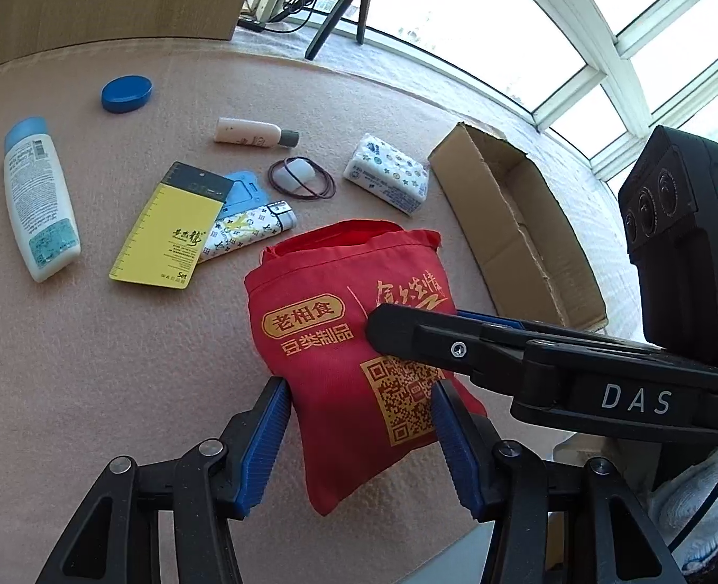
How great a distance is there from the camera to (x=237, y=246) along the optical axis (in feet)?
0.645

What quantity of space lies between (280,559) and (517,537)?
0.150 m

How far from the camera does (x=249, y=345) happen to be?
0.592 ft

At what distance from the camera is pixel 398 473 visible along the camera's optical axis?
7.33 inches

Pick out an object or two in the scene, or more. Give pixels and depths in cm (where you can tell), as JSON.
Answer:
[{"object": "white bottle", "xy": [40, 197]}, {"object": "cardboard box", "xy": [514, 223], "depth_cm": 27.2}, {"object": "patterned lighter", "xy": [249, 234], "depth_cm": 20.0}, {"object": "tissue pack", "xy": [387, 181], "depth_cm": 27.0}, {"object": "cream tube", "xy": [255, 131], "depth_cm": 23.3}, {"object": "yellow card pack", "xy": [165, 234], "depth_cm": 17.1}]

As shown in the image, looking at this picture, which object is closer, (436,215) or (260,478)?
(260,478)

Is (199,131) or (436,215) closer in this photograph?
(199,131)

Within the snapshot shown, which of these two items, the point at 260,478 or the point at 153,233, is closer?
the point at 260,478

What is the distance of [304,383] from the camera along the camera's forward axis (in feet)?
0.364

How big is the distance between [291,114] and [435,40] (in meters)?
0.531

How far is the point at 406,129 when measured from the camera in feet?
1.247

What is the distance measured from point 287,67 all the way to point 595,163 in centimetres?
160.7

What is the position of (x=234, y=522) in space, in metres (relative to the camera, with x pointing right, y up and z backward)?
(-0.066, -0.120, -0.131)

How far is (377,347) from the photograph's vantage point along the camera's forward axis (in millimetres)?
119

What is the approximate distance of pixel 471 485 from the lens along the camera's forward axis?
0.065 meters

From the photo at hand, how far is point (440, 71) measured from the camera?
0.606 meters

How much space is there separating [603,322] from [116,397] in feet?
1.523

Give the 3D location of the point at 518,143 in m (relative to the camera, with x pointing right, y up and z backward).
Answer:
(0.375, 0.353, -0.647)
